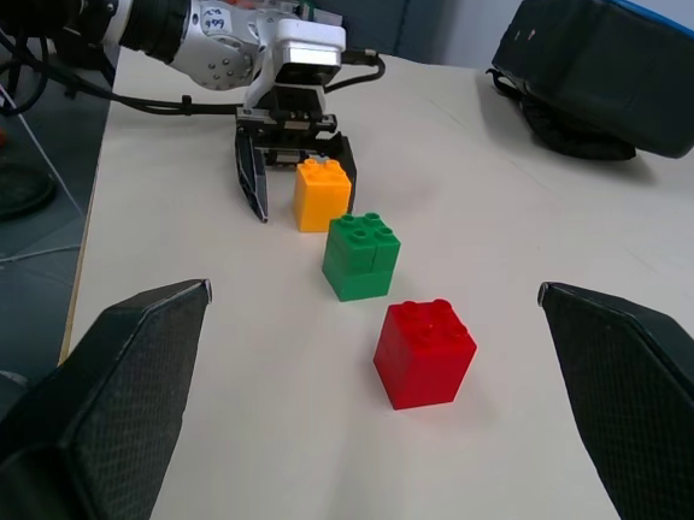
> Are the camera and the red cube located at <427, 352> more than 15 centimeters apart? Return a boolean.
True
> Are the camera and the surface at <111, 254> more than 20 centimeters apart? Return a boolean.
True
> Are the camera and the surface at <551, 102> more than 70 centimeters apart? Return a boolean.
False
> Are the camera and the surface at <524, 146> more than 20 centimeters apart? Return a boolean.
True
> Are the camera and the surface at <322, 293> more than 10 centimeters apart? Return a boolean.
True
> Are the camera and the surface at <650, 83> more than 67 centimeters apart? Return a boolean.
False
